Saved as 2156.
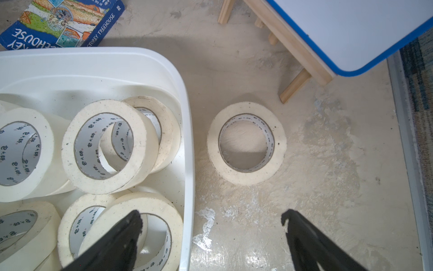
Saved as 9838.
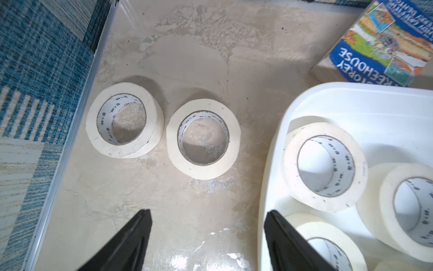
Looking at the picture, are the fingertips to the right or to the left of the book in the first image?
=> Right
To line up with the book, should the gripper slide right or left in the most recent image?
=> Right
